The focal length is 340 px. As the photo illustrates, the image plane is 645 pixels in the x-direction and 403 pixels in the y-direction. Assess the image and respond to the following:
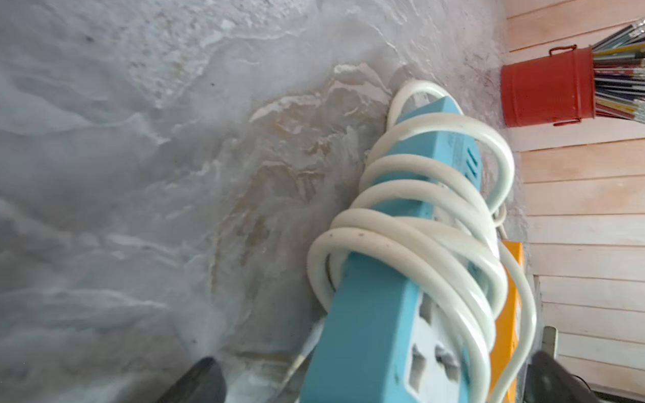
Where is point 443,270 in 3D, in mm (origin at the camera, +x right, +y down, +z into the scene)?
(35, 18, 96)

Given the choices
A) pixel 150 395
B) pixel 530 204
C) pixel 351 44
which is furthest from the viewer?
pixel 530 204

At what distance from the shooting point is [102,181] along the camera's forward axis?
3.67 inches

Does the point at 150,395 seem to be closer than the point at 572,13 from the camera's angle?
Yes

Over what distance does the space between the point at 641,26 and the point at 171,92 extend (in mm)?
540

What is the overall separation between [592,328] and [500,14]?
671 millimetres

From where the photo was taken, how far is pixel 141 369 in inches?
3.96

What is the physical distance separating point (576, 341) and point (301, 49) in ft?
2.999

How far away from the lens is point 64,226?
0.088 meters

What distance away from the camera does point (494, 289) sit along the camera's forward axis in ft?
0.370

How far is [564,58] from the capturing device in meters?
0.404

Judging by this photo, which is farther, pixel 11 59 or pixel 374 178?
pixel 374 178

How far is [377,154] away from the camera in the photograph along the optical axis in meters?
0.156

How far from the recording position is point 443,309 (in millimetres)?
95

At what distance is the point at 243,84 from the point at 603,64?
0.470 metres

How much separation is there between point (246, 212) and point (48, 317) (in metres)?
0.054

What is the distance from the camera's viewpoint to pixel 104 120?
0.093m

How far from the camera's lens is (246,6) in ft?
0.407

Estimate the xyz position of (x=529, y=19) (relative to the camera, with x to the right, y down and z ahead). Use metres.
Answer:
(0.366, -0.301, 0.535)

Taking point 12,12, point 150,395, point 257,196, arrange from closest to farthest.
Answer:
point 12,12, point 150,395, point 257,196

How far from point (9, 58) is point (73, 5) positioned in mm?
18

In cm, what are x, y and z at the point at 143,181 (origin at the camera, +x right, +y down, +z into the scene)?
(-4.6, -0.5, 10.0)

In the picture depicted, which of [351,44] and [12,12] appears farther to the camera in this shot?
[351,44]
